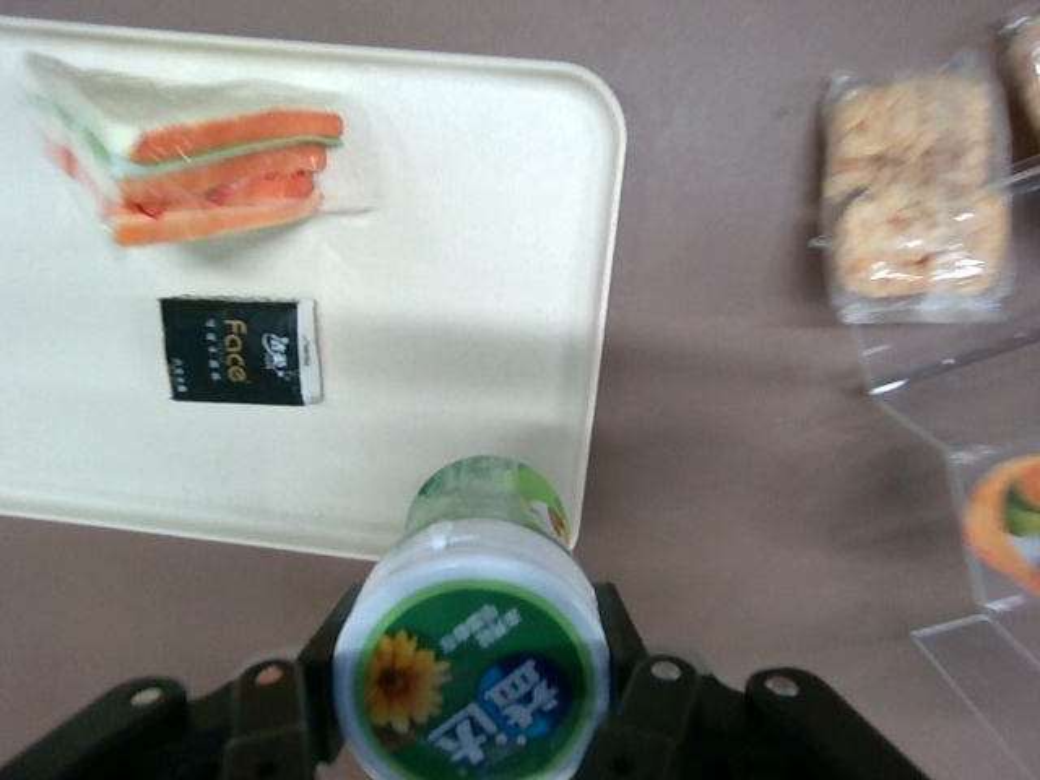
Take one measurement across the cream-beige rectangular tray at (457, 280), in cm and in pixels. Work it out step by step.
Physical size: about 27.1 cm
Edges: (275, 545), (315, 46)
Size in pixels = sqrt((315 - 275)^2 + (545 - 46)^2) = 501 px
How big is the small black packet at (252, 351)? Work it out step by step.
Physical size: about 7.3 cm
Edges: (166, 351), (317, 351)
Size in pixels = 317 - 166 = 151 px
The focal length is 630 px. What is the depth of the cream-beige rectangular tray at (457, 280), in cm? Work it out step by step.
Distance = focal length * physical size / size in pixels = 630 * 27.1 / 501 = 34.1 cm
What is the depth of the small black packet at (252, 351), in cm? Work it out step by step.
Distance = focal length * physical size / size in pixels = 630 * 7.3 / 151 = 30.5 cm
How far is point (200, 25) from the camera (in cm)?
30.2
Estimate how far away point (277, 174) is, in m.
0.283
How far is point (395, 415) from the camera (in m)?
0.344
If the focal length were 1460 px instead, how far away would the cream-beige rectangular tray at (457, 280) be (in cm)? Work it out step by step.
Distance = focal length * physical size / size in pixels = 1460 * 27.1 / 501 = 79.0 cm
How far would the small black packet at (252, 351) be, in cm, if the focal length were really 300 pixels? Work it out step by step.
Distance = focal length * physical size / size in pixels = 300 * 7.3 / 151 = 14.5 cm
